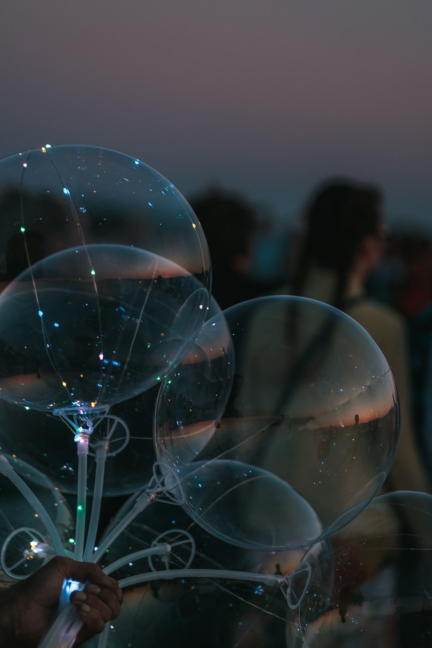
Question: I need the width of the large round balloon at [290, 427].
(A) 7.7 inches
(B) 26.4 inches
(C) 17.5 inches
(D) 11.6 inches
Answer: D

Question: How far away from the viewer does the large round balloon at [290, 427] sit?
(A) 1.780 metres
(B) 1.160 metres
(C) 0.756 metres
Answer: B

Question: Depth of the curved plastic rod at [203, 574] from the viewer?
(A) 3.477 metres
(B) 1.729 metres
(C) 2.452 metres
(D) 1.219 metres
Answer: D

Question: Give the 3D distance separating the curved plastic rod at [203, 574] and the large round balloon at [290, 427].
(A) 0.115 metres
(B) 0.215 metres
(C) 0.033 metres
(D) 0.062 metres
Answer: B

